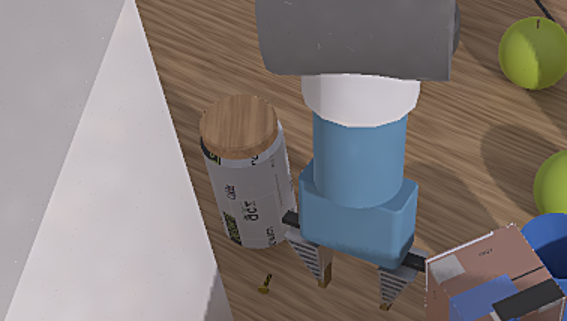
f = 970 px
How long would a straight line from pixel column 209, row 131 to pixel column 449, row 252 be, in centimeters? 25.2 cm
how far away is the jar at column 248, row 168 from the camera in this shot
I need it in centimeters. 81.3 cm
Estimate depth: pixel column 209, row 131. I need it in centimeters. 81.5 cm
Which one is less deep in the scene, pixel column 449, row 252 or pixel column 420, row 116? pixel column 449, row 252
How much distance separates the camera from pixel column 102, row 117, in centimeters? 46.4 cm
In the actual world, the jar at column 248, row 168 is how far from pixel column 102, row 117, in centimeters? 35.4 cm
